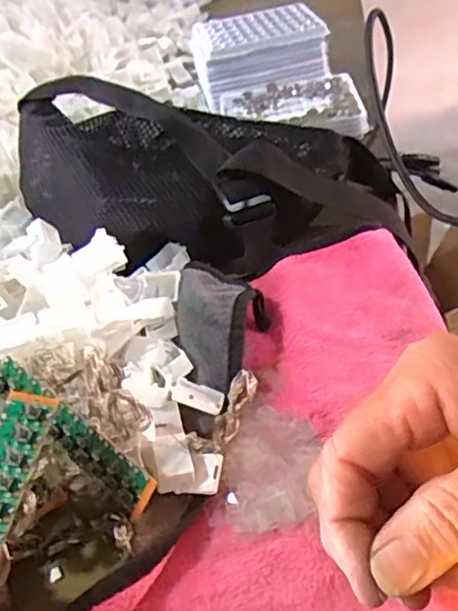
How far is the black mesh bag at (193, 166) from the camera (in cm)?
45.0
